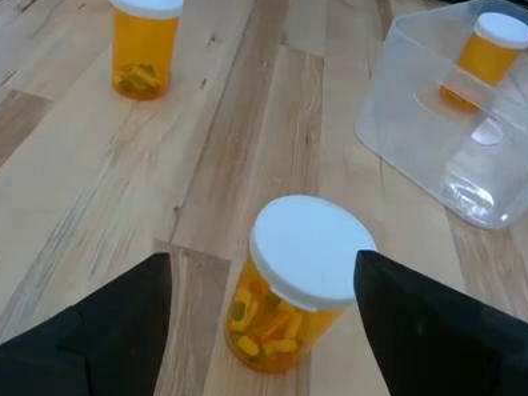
Operator: What's the distance to the cap from the camera position?
Robot: roughly 0.153 meters
Operator: Which way is the cap, left or right of the gripper jaws?
Robot: right
